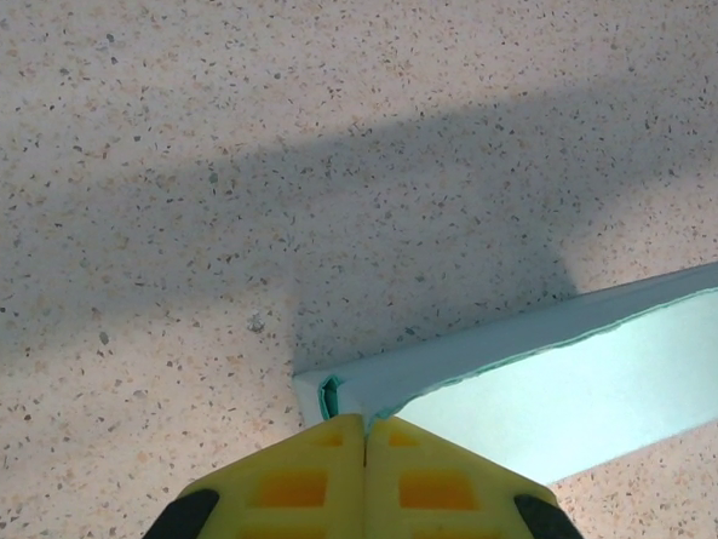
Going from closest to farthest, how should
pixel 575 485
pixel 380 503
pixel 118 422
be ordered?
pixel 380 503
pixel 118 422
pixel 575 485

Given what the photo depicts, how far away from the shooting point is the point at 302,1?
0.247 meters

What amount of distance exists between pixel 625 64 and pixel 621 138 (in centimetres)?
5.0

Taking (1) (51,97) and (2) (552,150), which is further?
(2) (552,150)

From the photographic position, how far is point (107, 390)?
197mm

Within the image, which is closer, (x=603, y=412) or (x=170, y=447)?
(x=603, y=412)

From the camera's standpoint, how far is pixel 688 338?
0.129 m

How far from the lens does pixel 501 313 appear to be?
0.239 m

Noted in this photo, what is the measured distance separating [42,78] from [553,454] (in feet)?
0.837

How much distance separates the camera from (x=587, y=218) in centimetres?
26.0

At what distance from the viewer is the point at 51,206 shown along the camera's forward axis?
205 mm

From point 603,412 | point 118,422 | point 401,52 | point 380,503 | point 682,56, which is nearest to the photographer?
point 380,503

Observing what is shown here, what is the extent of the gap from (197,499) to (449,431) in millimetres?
66

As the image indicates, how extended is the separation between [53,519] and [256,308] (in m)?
0.114

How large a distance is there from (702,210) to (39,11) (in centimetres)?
36.9

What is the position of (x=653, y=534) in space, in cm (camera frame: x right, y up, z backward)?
(14.8, -13.4, -23.5)

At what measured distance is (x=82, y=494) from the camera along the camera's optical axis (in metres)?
0.189

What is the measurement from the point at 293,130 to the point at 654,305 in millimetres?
174

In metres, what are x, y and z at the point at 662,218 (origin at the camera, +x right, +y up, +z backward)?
(0.176, 0.029, -0.270)

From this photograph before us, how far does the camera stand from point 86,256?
0.204 meters

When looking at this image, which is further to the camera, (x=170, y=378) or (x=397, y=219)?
(x=397, y=219)

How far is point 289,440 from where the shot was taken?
0.258 ft

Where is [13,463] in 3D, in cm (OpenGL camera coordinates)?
(-13.7, -7.7, -18.6)
